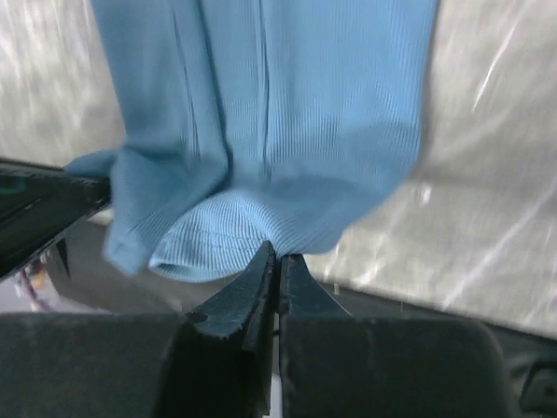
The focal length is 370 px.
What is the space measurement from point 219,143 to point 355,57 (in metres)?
0.094

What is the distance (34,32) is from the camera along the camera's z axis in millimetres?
261

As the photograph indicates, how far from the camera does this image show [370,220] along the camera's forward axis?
209mm

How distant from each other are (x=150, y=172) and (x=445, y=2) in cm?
17.4

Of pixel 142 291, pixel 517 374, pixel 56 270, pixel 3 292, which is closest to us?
pixel 517 374

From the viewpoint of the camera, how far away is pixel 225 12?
7.50 inches

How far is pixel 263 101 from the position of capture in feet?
0.654

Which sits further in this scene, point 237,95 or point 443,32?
point 237,95

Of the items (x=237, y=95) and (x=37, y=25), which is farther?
(x=37, y=25)

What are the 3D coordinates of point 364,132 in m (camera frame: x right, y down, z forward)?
(0.043, -0.038, 0.182)

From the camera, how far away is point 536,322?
0.627ft

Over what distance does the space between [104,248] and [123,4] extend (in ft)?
0.721

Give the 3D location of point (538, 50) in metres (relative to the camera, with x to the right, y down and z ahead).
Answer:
(0.103, -0.063, 0.139)

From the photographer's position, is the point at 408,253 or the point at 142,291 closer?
the point at 408,253

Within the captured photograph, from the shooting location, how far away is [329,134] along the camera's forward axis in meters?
0.193

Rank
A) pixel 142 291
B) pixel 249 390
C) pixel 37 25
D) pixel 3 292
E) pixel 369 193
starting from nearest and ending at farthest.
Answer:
pixel 249 390 → pixel 369 193 → pixel 37 25 → pixel 142 291 → pixel 3 292

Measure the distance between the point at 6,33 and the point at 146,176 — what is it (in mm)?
176

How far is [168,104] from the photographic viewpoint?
0.753 ft

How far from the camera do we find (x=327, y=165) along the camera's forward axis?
0.199 meters

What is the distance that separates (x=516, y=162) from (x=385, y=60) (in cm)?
7.6

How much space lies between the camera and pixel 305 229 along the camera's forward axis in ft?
0.510

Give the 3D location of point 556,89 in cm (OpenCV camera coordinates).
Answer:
(11.3, -4.9, 14.2)

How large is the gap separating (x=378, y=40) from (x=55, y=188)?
7.21 inches
